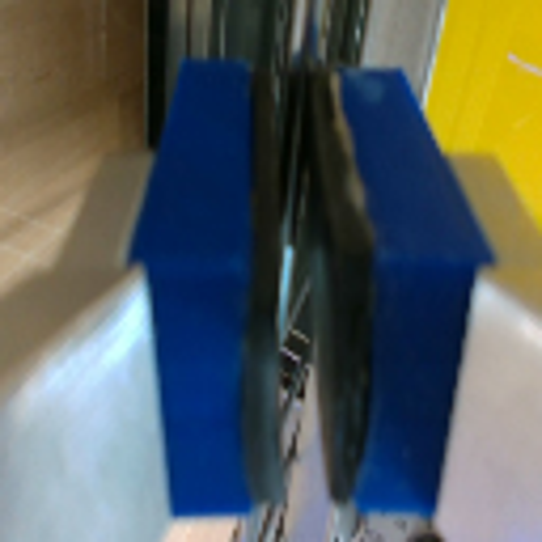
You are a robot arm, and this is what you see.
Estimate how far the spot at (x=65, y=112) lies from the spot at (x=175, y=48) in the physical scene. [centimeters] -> 6.0 cm
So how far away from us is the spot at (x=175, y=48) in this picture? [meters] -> 0.230 m
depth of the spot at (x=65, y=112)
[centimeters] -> 18.9 cm
